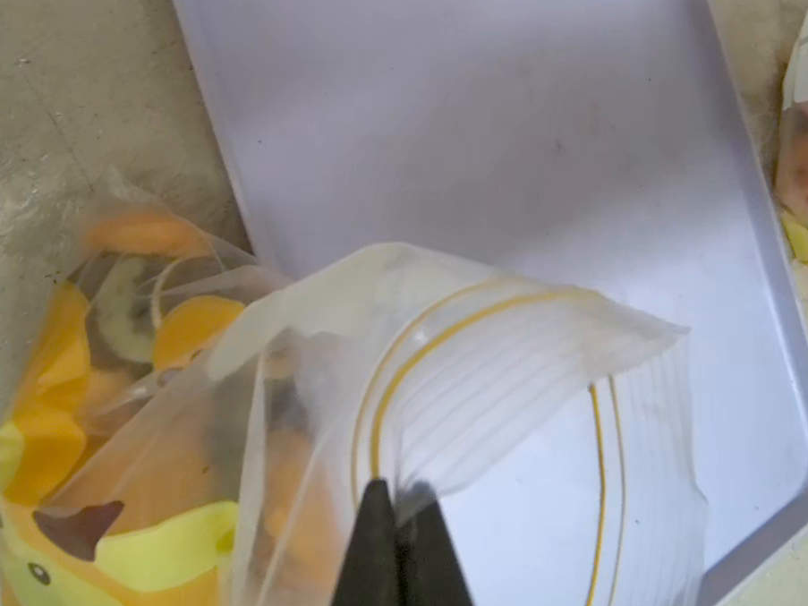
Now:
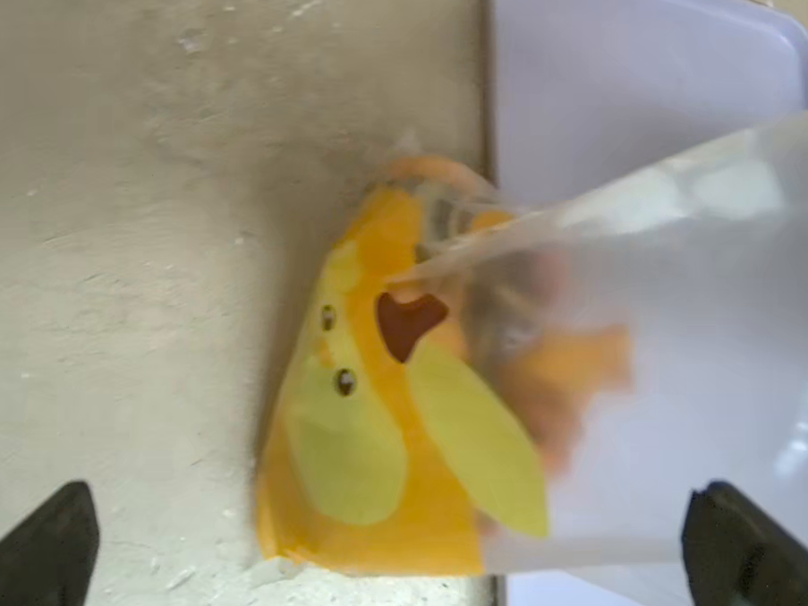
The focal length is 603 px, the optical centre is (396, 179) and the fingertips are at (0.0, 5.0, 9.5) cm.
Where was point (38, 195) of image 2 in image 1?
out of view
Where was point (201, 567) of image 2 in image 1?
out of view
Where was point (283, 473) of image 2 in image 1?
out of view
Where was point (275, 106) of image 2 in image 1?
out of view
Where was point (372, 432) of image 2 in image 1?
[88, 605]
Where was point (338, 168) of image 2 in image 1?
[32, 249]
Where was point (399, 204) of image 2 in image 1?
[71, 324]
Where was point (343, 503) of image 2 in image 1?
out of view
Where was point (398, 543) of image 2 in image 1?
out of view
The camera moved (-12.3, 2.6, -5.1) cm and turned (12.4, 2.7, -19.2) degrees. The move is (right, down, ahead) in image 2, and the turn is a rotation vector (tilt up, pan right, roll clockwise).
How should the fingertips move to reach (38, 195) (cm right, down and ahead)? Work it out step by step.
In image 1: out of view, so can't triangulate
Estimated depth ≈ 20.3 cm
Right of the camera = (x - centre x) × depth / focal length = (38 - 396) × 20.3 / 603 = -12.1 cm
Down from the camera = (y - centre y) × depth / focal length = (195 - 179) × 20.3 / 603 = 0.5 cm
From the fingertips = (right, down, depth) - fingertips = (-12.1, 0.5, 20.3) - (0.0, 5.0, 9.5) = (-12.1, -4.5, 10.8) cm
Would the fingertips close on that exact spot? no
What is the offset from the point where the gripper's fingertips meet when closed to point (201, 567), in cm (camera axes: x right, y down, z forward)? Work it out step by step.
In image 1: out of view, so can't triangulate
Estimated depth ≈ 20.9 cm
Right of the camera ≈ -6.8 cm
Down from the camera ≈ 12.6 cm
From the fingertips = (right, down, depth) - fingertips = (-6.8, 12.6, 20.9) - (0.0, 5.0, 9.5) = (-6.8, 7.6, 11.4) cm
Would the fingertips close on that exact spot? no
